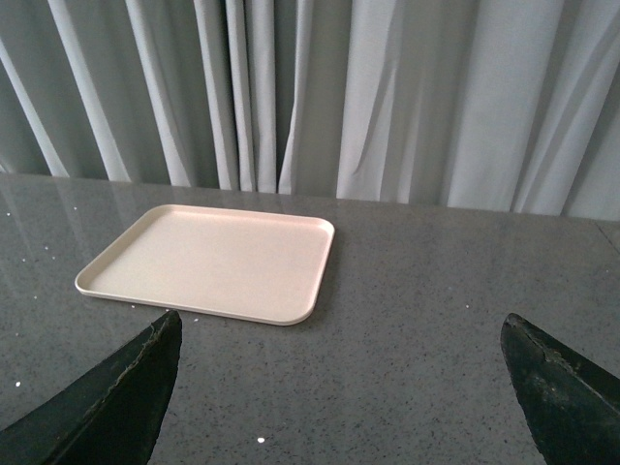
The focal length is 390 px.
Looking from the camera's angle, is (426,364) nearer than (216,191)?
Yes

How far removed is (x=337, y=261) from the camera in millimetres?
525

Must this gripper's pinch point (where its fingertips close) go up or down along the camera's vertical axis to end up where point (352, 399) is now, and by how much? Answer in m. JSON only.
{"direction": "down", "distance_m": 0.124}

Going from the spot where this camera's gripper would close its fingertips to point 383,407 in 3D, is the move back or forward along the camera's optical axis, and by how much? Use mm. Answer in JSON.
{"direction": "forward", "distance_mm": 240}

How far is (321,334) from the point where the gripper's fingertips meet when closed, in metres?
0.323

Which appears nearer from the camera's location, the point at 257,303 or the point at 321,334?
the point at 321,334

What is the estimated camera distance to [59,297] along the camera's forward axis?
1.524ft

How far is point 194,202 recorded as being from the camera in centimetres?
67.3

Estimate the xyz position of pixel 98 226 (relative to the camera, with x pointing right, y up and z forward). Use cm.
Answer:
(-33.5, 1.7, 60.7)

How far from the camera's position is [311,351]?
0.394 m

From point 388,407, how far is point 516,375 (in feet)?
0.901

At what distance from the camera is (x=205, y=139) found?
69.7cm

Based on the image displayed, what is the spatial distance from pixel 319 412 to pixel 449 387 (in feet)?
0.408

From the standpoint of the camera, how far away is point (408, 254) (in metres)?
0.538

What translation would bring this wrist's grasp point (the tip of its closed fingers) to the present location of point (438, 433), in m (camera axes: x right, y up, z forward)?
(0.099, -0.142, 0.219)

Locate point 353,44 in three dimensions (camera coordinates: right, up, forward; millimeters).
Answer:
(59, 267, 531)

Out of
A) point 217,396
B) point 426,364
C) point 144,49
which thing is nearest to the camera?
point 217,396

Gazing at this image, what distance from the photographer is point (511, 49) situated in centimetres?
48.9

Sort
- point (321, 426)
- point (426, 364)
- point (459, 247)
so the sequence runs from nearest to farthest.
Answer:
1. point (321, 426)
2. point (426, 364)
3. point (459, 247)

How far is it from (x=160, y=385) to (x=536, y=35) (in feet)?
1.866

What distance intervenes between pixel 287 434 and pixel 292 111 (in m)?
0.474

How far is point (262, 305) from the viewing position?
0.449 m

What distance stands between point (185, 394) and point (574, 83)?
584 mm

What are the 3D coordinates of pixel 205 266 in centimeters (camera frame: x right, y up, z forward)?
(-13.9, -4.0, 51.5)

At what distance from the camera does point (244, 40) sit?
1.842 ft

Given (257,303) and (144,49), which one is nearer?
(257,303)

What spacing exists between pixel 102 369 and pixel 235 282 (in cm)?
41.6
